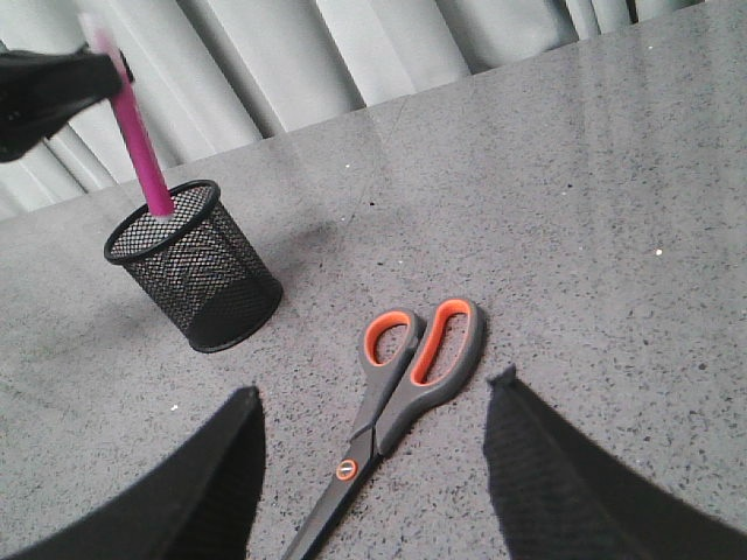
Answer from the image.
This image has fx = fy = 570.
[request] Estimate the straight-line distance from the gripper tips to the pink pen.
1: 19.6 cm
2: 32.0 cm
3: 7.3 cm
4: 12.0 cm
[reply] 2
